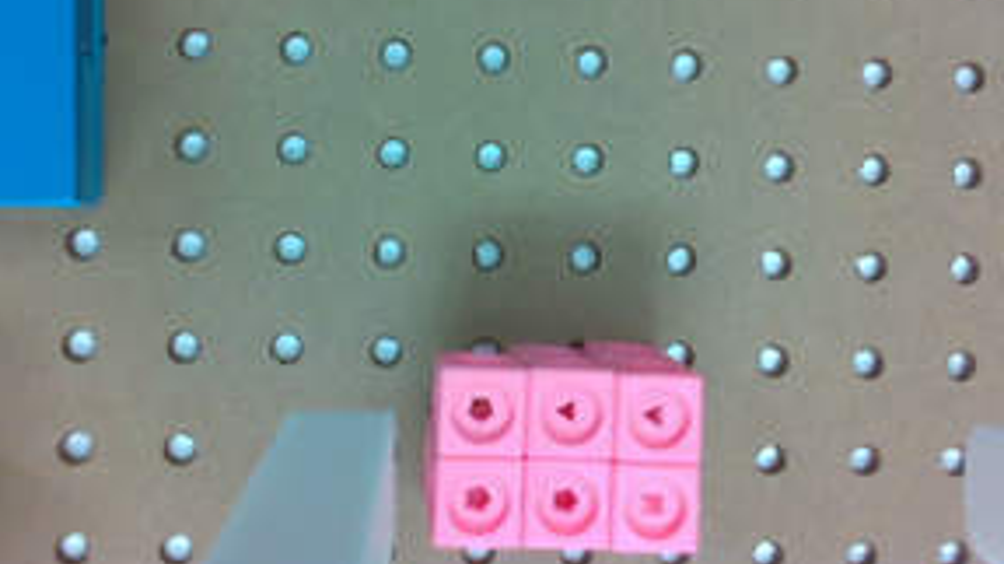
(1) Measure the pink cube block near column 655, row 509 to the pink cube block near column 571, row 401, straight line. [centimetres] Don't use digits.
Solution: Three centimetres
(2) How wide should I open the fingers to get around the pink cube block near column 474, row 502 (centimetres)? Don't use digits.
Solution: Two centimetres
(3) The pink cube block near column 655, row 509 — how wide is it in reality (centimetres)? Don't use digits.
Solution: Two centimetres
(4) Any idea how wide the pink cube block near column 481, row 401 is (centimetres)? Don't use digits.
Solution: Two centimetres
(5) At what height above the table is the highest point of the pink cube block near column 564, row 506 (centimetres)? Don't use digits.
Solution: Four centimetres
